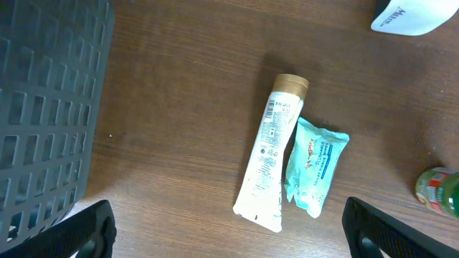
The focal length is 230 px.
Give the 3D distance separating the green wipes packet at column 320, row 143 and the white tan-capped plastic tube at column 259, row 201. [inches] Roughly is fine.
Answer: 5 inches.
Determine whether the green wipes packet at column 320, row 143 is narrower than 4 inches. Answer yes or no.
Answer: Yes.
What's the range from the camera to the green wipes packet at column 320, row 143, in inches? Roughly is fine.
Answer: 13 inches.
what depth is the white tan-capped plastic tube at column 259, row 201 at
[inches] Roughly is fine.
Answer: 13 inches.
